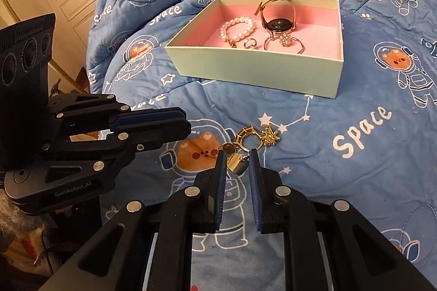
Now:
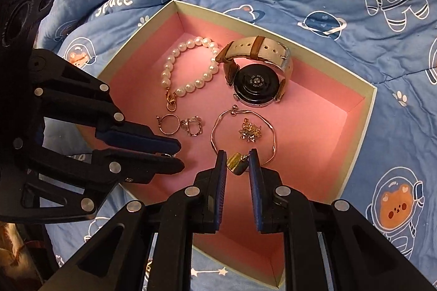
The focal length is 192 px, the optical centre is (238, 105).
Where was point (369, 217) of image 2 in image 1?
[380, 64]
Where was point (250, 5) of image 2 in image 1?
hidden
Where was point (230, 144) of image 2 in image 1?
[276, 50]
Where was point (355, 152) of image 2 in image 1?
[338, 14]
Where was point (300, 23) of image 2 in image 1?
hidden
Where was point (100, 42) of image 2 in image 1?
[161, 35]
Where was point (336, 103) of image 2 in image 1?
[326, 24]
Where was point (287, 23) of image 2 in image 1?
hidden
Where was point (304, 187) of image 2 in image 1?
[329, 57]
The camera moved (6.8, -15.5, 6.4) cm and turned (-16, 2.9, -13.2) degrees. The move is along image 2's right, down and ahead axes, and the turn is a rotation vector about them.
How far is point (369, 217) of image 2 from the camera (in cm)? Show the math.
In image 1: (380, 64)
Lens distortion: too large to triangulate
Estimated depth ~ 11.3 cm
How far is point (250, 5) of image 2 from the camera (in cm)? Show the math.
In image 1: hidden, so can't triangulate
Estimated depth ~ 20.9 cm
